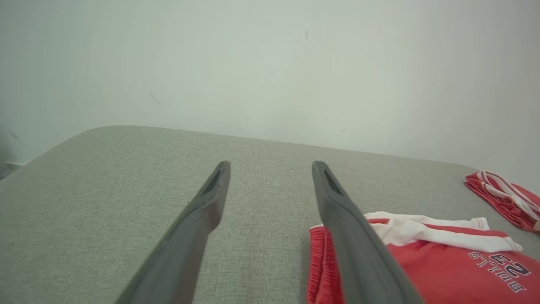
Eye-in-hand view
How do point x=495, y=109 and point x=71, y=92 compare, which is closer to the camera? point x=71, y=92
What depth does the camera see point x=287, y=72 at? 55.5 centimeters
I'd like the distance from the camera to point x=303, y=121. 61.9 centimeters
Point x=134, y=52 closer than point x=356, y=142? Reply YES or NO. YES
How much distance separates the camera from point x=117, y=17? 46.9 centimeters
